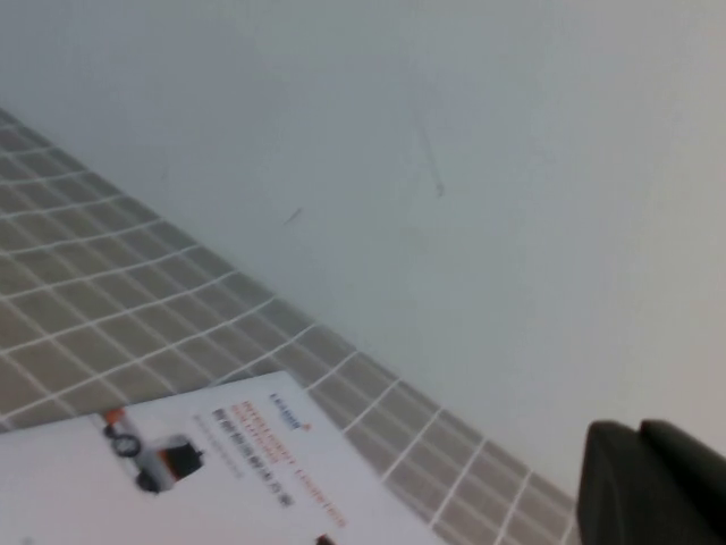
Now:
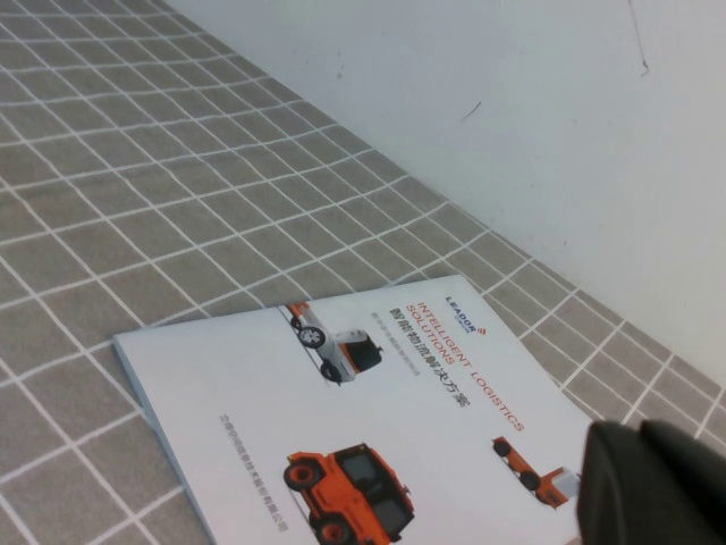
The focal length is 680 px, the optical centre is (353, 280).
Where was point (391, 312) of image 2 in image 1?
[214, 413]
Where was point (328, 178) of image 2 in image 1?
[151, 275]
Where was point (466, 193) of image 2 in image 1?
[293, 289]
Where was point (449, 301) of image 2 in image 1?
[274, 398]
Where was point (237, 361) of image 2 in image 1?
[40, 478]
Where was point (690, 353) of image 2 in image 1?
[498, 436]
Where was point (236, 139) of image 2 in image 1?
[51, 235]
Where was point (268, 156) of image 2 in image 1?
[85, 252]
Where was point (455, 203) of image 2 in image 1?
[283, 298]
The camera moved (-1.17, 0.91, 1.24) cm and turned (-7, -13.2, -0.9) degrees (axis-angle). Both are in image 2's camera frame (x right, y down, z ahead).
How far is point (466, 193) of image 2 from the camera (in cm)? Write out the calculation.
Match in image 1: (293, 289)
Lens distortion: small
Without the rotation = (293, 289) rotated by (7, 13.2, 0.9) degrees = (451, 205)
Shift in x = 451 - 466 = -15 px
Pixels from centre = 451 - 353 = 98 px
Depth = (focal length * move right - pixels from centre * move ahead) / shift = (680 * (-1.17) - 98 * 1.24) / (-15) = (-795.6 - 121.52) / (-15) = -917.12 / (-15) = 61.1 cm
